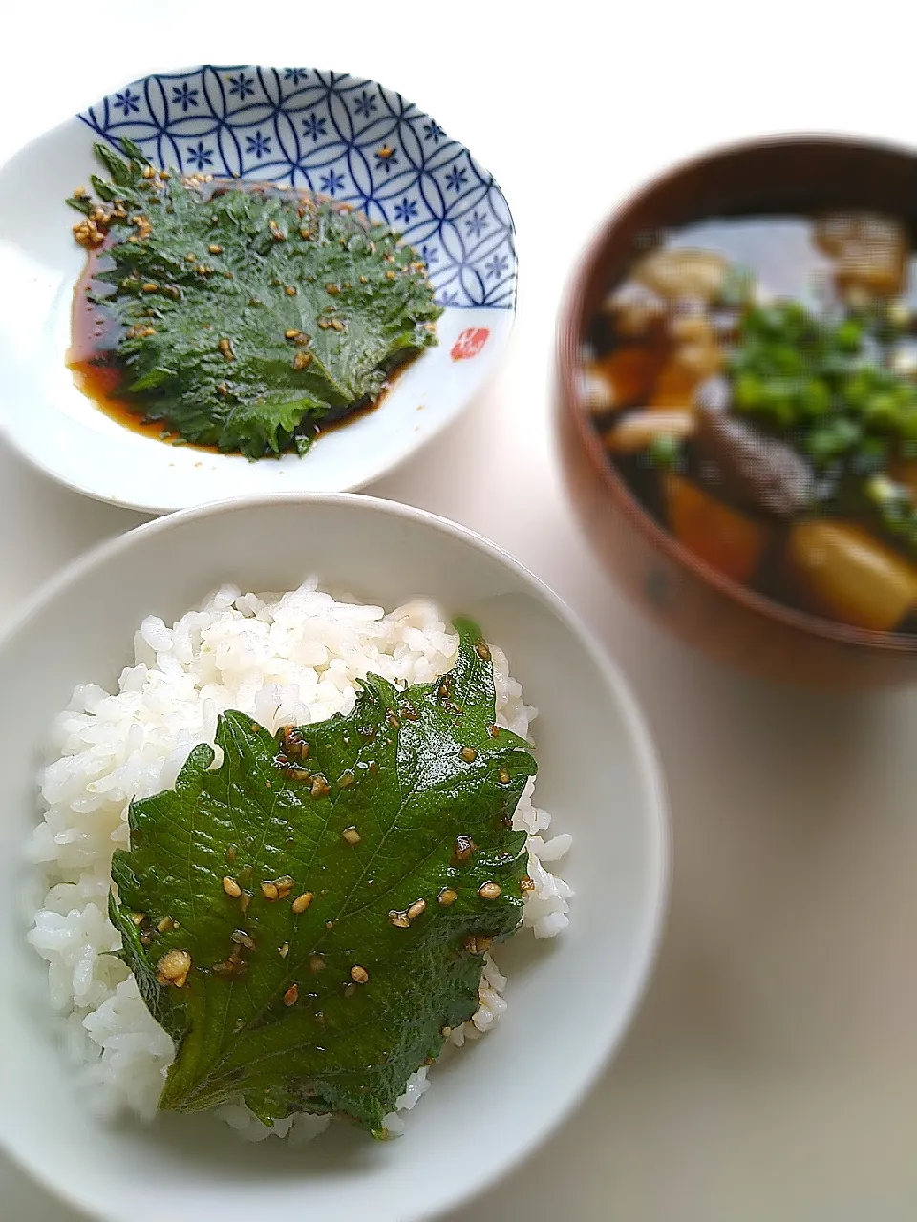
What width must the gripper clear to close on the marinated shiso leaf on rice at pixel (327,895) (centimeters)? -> 6.7
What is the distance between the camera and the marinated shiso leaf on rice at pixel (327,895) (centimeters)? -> 27.2
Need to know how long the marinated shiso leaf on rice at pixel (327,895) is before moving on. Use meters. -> 0.098
